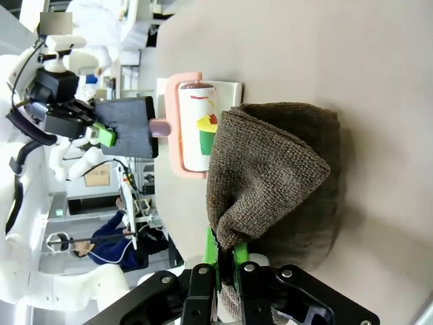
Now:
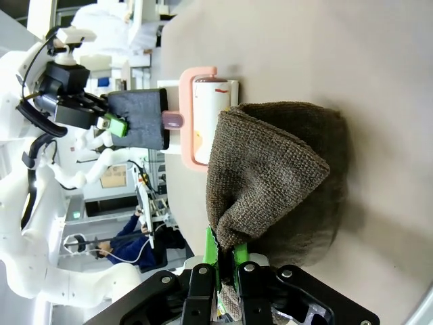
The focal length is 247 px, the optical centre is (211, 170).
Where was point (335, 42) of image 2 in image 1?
[342, 51]
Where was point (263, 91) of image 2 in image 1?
[263, 94]
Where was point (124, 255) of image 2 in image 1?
[106, 255]
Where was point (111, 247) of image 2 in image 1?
[93, 246]
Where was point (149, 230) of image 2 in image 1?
[133, 231]
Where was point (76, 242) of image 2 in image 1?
[59, 240]
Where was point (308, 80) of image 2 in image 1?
[311, 86]
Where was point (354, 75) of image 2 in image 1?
[359, 83]
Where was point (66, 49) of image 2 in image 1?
moved
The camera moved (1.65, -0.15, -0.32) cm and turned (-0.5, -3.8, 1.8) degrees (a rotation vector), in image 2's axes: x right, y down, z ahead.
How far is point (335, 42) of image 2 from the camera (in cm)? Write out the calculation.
Match in image 1: (342, 51)
Lens distortion: too large to triangulate
Depth by eye: about 16.3 cm
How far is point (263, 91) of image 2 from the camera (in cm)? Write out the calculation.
Match in image 1: (263, 94)
Lens distortion: small
Without the rotation = (263, 94) rotated by (0.5, 3.8, -1.8) degrees = (278, 88)
Disparity in x = 278 - 263 = 15 px
Pixels from centre = 278 - 211 = 67 px
Depth = (focal length * move right - pixels from centre * move ahead) / disparity = (247 * 1.65 - 67 * (-0.32)) / 15 = (407.55 - (-21.44)) / 15 = 428.99 / 15 = 28.6 cm
